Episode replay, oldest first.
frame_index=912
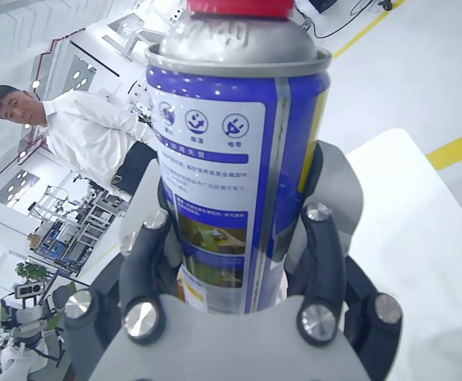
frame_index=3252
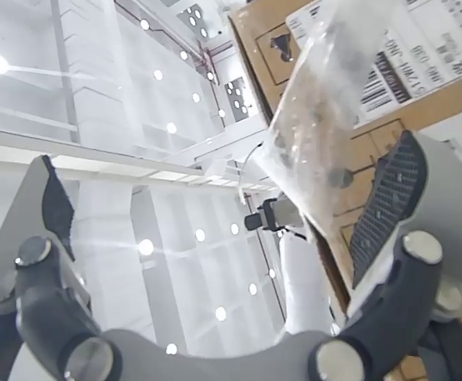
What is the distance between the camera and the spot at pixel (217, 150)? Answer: 627.8 centimeters
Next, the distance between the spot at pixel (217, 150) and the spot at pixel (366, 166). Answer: 617.3 centimeters
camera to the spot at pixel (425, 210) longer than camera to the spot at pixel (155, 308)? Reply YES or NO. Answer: NO
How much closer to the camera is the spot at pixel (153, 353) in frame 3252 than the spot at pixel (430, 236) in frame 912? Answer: 23.5 centimeters
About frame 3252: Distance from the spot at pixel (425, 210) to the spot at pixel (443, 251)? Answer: 1.0 centimeters
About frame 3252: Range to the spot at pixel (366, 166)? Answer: 16.3 centimeters
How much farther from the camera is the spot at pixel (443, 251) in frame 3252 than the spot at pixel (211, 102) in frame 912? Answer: 2.0 centimeters
